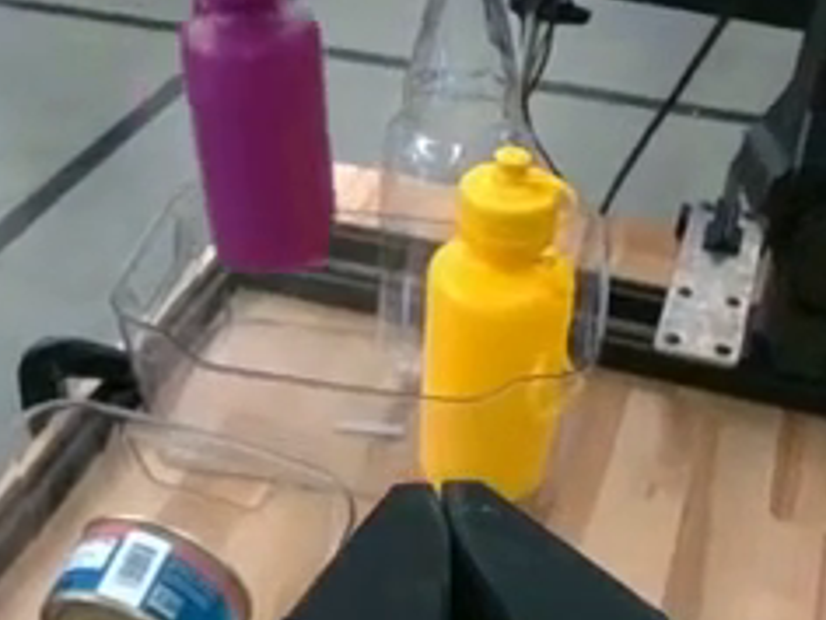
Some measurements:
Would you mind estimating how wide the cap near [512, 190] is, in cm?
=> About 4.8cm.
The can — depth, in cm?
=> The camera is 45.8cm from the can.
